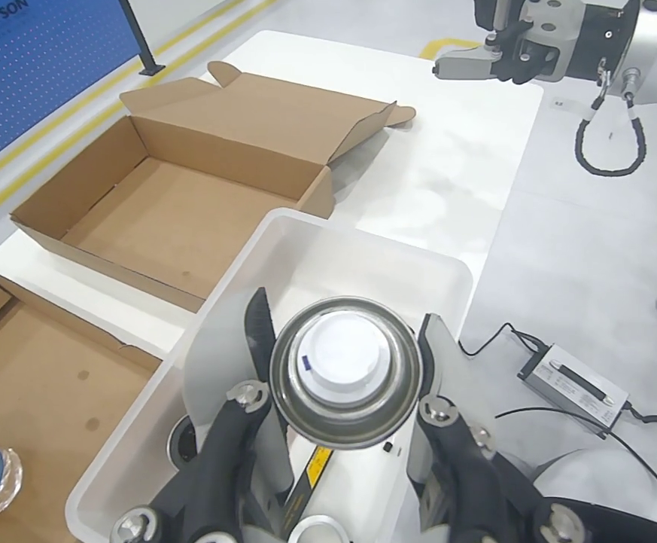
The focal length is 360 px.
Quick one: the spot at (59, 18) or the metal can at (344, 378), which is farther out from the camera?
the spot at (59, 18)

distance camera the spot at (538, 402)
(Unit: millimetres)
1013 mm

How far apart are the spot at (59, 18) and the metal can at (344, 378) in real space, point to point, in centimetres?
281.1 cm

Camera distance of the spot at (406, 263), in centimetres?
33.1 cm

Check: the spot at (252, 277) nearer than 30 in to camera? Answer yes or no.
yes

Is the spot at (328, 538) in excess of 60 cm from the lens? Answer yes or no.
no

